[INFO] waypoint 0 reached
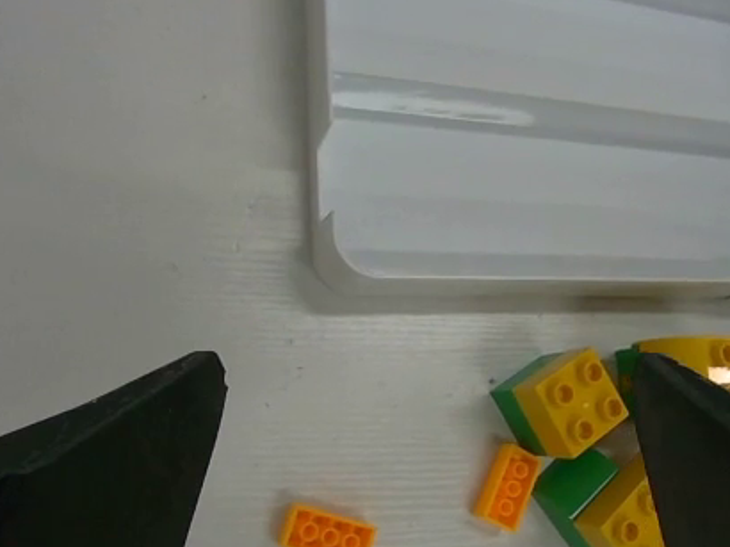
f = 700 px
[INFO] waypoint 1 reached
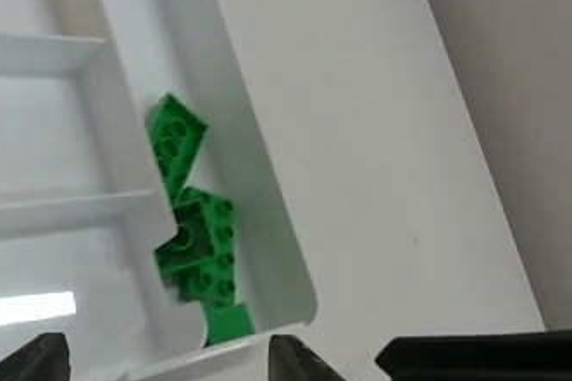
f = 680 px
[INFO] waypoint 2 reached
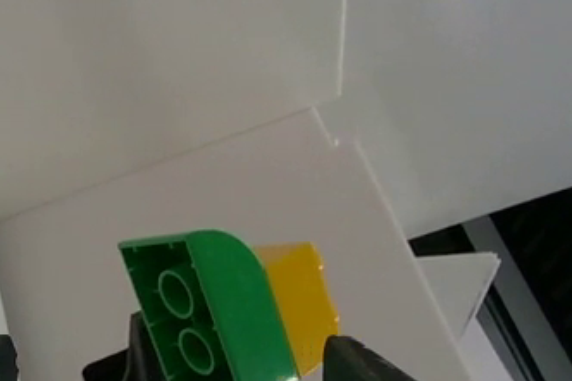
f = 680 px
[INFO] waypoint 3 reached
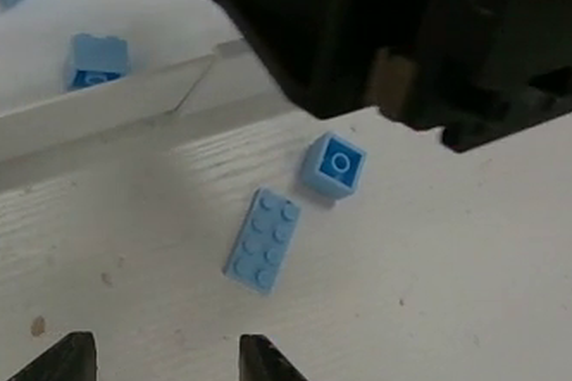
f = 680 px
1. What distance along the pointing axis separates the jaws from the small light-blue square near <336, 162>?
Around 9.0 centimeters
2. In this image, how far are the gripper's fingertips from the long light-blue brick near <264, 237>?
Around 8.0 centimeters
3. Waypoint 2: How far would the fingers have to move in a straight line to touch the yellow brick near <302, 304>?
Around 4.0 centimeters
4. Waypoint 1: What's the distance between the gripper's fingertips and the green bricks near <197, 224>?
Around 20.4 centimeters
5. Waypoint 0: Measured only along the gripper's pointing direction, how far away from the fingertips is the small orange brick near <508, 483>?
Around 3.4 centimeters
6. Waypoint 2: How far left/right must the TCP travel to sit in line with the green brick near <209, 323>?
Right: 0.7 centimeters
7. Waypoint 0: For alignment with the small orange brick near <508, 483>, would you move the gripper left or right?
Right
